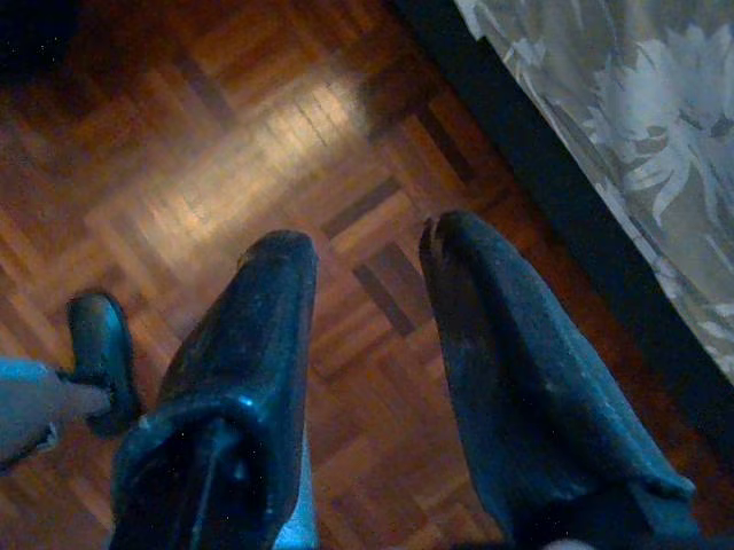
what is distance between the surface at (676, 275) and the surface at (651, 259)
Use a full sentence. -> As the crow flies, the surface at (676, 275) to the surface at (651, 259) is 0.03m.
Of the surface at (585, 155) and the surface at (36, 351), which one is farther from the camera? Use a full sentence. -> Ranking the surface at (36, 351) and the surface at (585, 155) by depth, the farther comes out as the surface at (36, 351).
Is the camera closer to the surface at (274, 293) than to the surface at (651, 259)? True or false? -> true
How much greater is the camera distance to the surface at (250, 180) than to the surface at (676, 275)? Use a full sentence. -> The surface at (250, 180) sits deeper in the scene than the surface at (676, 275), by 0.18m.
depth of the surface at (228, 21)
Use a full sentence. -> The camera sees the surface at (228, 21) at a depth of 0.62m.
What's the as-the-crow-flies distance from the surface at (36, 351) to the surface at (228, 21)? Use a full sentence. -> Measured in 3D, the distance from the surface at (36, 351) to the surface at (228, 21) is 0.53m.
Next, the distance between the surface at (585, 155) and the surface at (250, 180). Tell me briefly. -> Straight-line distance, the surface at (585, 155) to the surface at (250, 180): 0.42m.
